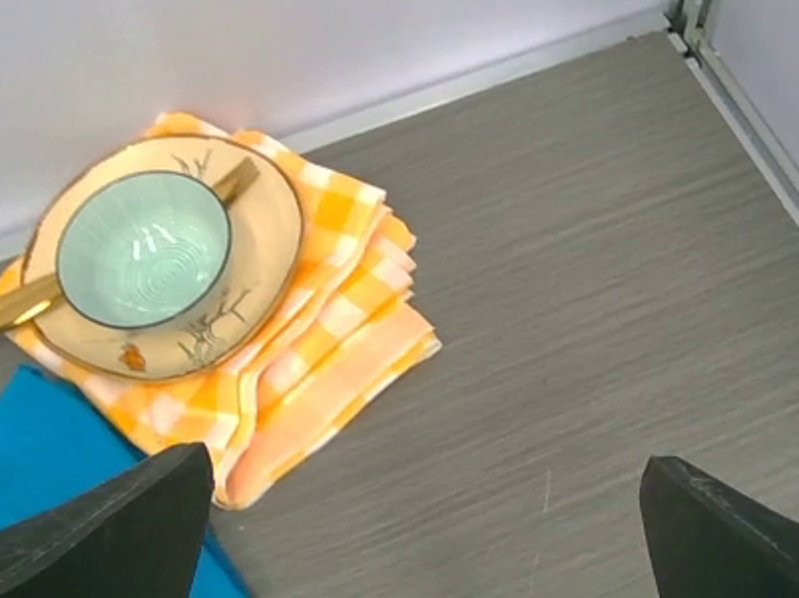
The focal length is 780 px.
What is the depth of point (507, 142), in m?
0.590
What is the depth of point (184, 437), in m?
0.484
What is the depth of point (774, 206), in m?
0.548
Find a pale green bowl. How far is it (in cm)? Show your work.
Pixel: (142, 254)
Edge pixels: (58, 250), (228, 250)
Size in pixels = 228 - 58 = 170 px
Actual size ≈ 10.6 cm
Distance = focal length · actual size / size in pixels = 780 · 10.6 / 170 = 48.6 cm
